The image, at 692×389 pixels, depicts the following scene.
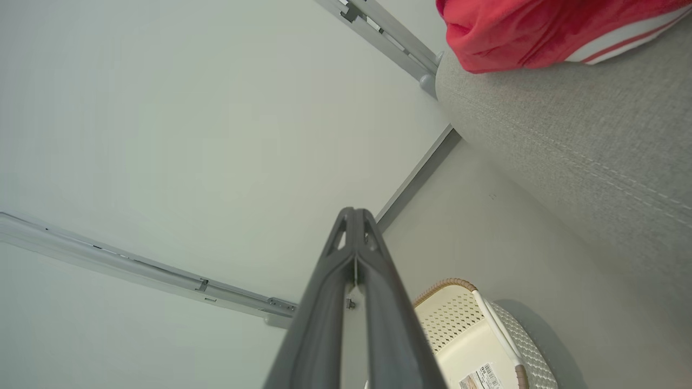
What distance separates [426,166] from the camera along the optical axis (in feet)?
2.835

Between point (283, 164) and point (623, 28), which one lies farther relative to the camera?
point (283, 164)

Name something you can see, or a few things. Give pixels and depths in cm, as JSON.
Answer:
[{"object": "clothing", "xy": [541, 32], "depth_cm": 18.6}, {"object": "basket", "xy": [476, 346], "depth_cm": 51.8}]

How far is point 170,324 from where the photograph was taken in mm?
743

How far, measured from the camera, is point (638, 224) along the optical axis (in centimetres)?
17.3

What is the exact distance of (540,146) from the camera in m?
0.241

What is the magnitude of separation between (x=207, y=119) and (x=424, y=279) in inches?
28.86

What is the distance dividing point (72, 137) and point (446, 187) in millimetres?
996

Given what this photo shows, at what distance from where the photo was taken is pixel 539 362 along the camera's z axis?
0.337 meters

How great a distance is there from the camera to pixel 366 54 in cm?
67.3

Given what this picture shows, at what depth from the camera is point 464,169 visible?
0.780 meters

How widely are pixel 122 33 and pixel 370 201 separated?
29.73 inches

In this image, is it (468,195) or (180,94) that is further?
(468,195)

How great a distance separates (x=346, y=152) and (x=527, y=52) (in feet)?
1.992

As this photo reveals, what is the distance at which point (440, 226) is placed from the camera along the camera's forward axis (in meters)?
0.770

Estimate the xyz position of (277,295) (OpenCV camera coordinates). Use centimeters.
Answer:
(-27.3, 41.5, 108.1)

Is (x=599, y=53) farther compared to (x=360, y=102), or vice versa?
(x=360, y=102)

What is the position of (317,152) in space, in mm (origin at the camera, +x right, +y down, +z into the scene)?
(-82, -125, 793)
